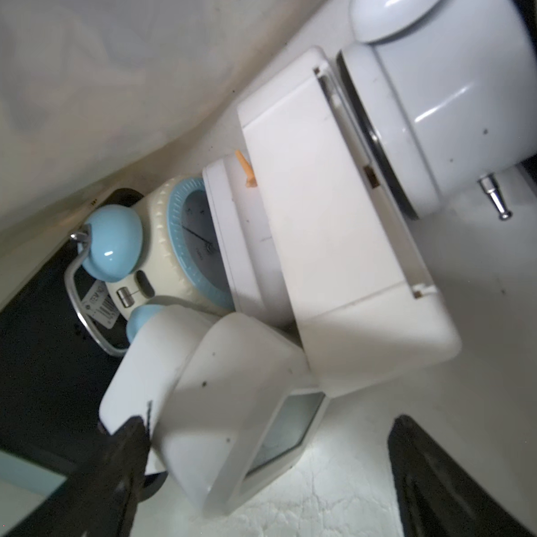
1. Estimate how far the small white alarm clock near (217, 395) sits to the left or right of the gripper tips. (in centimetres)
1.7 centimetres to the left
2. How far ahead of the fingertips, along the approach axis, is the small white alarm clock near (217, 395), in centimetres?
0.5 centimetres
